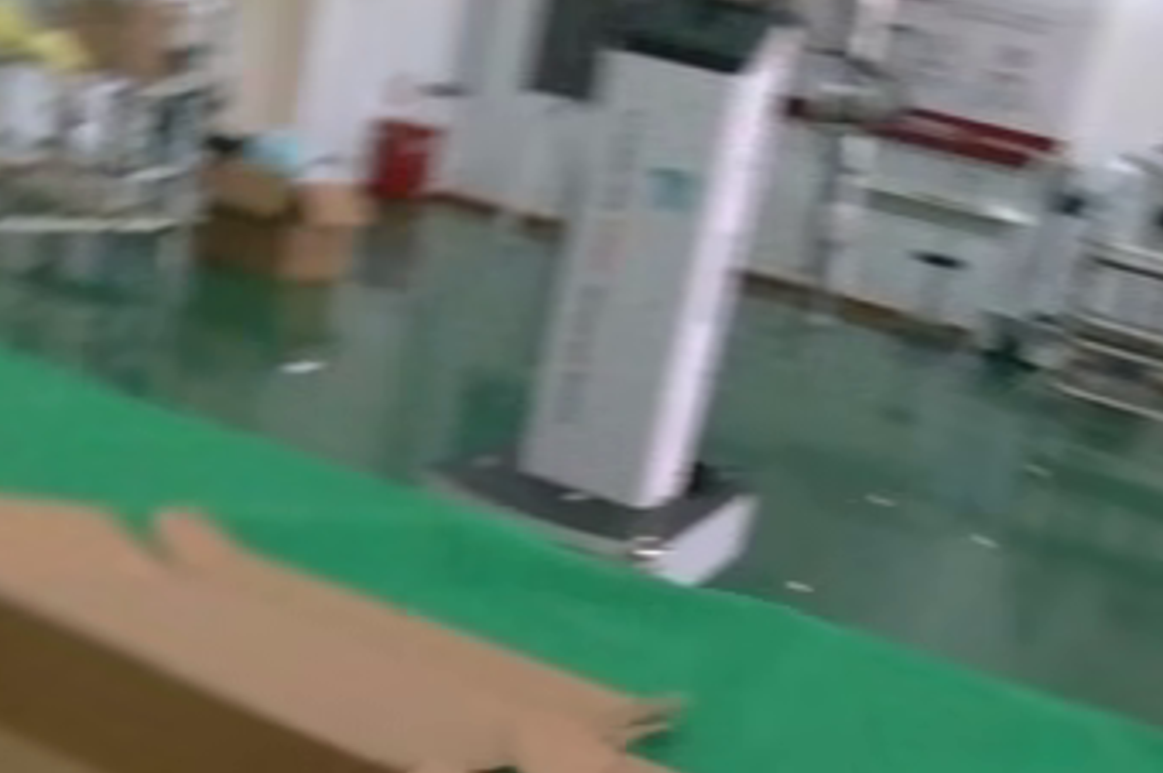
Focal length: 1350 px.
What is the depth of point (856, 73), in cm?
265.6
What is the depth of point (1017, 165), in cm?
592.7
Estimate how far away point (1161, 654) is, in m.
3.29
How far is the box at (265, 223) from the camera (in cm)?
530.2
